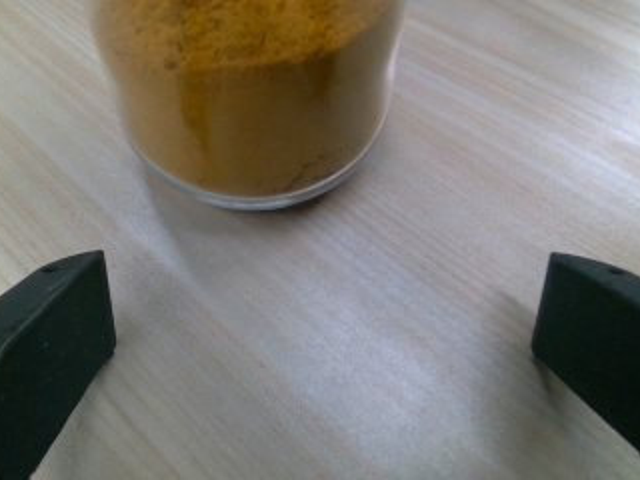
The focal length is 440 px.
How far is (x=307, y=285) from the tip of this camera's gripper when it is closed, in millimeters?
27

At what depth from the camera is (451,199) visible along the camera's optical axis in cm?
15.5

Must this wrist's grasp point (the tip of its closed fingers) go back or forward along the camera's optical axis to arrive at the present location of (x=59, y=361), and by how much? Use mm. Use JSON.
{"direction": "back", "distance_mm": 42}

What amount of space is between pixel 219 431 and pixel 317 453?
1.07 inches

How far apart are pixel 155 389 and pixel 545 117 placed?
6.58 inches

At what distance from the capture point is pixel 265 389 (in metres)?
0.123

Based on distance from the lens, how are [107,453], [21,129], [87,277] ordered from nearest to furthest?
[87,277]
[107,453]
[21,129]

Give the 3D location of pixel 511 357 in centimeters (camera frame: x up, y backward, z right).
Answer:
(-3.4, -13.2, 5.6)

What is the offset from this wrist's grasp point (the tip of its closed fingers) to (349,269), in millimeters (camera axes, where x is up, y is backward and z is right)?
(-3, -29, 10)

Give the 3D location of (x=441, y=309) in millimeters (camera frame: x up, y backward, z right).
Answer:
(-21, -138, 37)

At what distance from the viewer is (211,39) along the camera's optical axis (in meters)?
0.093

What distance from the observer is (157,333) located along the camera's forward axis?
0.417ft

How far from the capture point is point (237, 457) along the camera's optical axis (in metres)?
0.114

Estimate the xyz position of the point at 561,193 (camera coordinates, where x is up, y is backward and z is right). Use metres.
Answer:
(0.016, -0.157, 0.083)

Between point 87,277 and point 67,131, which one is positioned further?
point 67,131

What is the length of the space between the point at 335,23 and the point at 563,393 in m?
0.117

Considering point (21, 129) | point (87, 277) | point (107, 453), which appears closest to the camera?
point (87, 277)

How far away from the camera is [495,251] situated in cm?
14.7

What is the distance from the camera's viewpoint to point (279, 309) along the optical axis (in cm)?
13.4

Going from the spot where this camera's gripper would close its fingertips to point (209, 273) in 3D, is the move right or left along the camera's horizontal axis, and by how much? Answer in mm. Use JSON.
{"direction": "left", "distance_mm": 35}

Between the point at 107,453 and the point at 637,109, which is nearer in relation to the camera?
the point at 107,453

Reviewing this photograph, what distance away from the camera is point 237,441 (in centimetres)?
11.6

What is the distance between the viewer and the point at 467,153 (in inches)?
6.42

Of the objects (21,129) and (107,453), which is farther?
(21,129)

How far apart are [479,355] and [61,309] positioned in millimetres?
111

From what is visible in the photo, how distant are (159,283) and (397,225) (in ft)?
0.264
